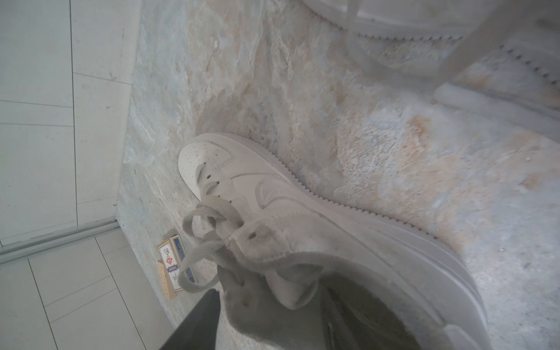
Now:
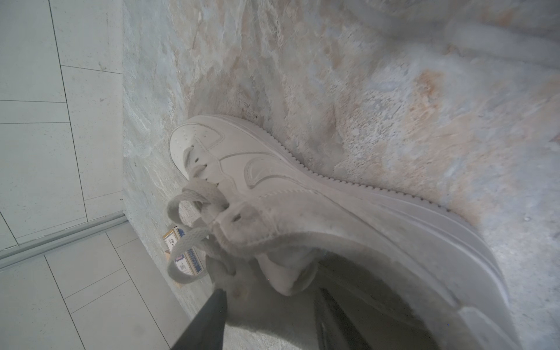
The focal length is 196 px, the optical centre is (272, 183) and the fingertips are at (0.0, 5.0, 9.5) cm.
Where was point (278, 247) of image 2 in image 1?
[289, 264]
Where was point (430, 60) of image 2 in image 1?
[420, 107]
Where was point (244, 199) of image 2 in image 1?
[257, 219]
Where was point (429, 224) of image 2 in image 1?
[419, 250]
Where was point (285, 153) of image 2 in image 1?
[289, 174]
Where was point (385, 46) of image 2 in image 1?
[382, 91]
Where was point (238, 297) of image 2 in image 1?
[247, 306]
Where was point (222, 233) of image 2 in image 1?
[238, 249]
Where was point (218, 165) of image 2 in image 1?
[230, 183]
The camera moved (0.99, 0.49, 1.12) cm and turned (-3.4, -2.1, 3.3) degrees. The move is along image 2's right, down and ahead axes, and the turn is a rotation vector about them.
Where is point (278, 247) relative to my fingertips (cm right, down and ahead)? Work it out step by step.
In image 1: (289, 264)
Lens distortion: small
Corrected for the turn = (289, 264) rotated by (3.4, 2.1, -3.3) degrees = (300, 250)
Parallax in x = 300 − 278 = 22 px
Pixels from centre = 300 − 272 = 28 px
Depth = (focal length × move right − pixels from centre × move ahead) ÷ parallax = (196 × 0.99 − 28 × 1.12) ÷ 22 = (194.04 − 31.36) ÷ 22 = 162.68 ÷ 22 = 7.4 cm
Right of the camera ≈ 0.2 cm
Down from the camera ≈ 2.2 cm
Offset = (right, down, depth) − fingertips = (0.2, 2.2, 7.4) − (0.0, 5.0, 9.5) = (0.2, -2.8, -2.1) cm
Between the fingers? no
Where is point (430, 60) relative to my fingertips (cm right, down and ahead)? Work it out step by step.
In image 1: (420, 107)
Lens distortion: small, but non-square pixels can throw off triangulation
Depth ≈ 10.7 cm
Right of the camera ≈ 8.7 cm
Down from the camera ≈ -6.3 cm
Offset = (right, down, depth) − fingertips = (8.7, -6.3, 10.7) − (0.0, 5.0, 9.5) = (8.7, -11.3, 1.2) cm
Between the fingers? no
